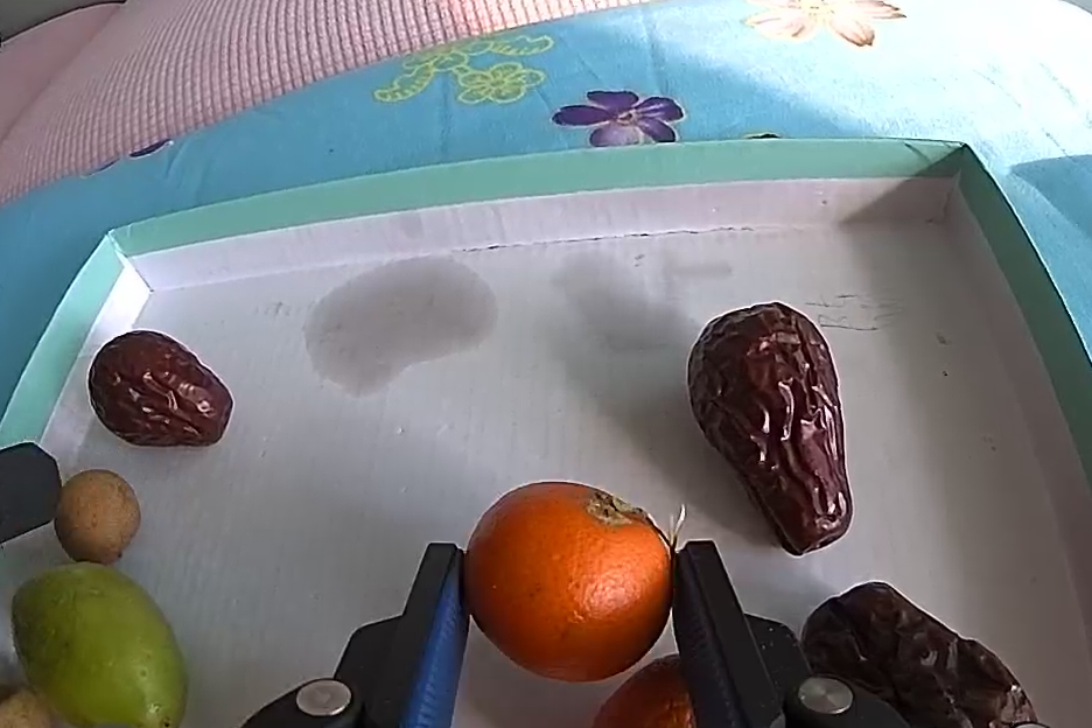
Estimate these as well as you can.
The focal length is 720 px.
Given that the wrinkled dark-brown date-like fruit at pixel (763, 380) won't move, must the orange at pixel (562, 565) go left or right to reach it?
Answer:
right
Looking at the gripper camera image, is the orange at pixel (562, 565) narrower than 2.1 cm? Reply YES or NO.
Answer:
NO
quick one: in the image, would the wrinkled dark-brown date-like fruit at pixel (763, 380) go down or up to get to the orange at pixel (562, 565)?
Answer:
down
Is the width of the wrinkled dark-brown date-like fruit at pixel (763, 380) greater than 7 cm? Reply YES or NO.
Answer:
NO
